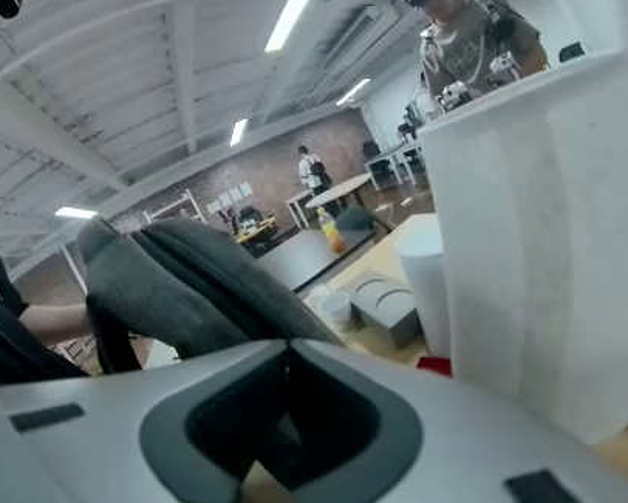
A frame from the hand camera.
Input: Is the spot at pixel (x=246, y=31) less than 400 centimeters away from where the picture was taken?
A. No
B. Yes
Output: B.
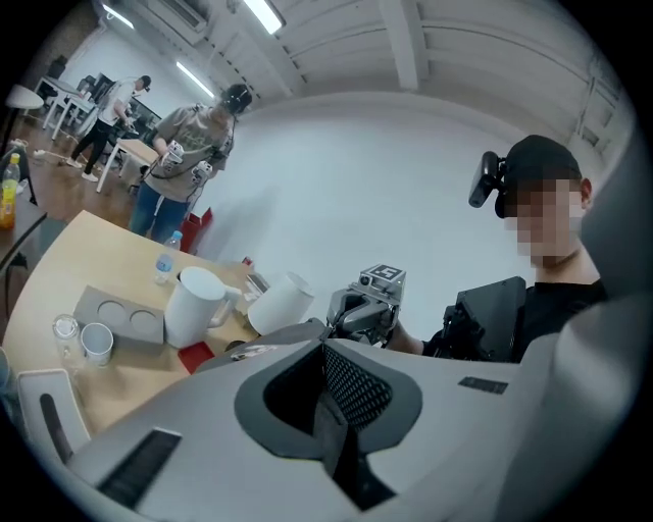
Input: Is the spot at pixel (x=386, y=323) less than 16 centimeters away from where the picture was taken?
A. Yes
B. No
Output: B.
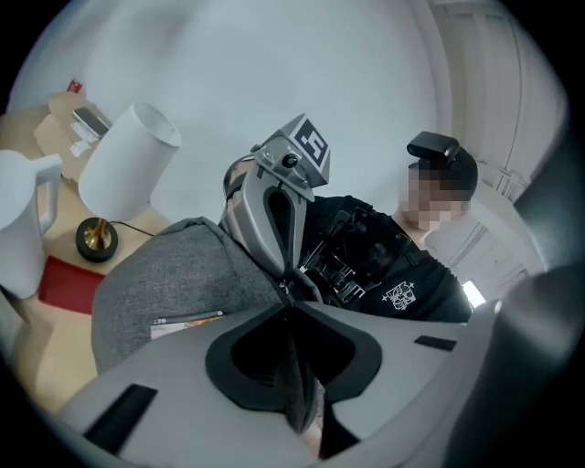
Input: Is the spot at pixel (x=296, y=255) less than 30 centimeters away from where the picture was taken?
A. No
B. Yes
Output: B.
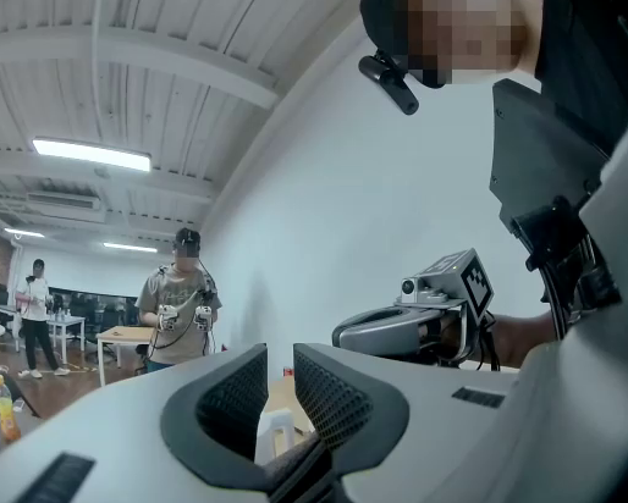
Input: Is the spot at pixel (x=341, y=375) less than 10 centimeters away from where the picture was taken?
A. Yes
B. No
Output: A.
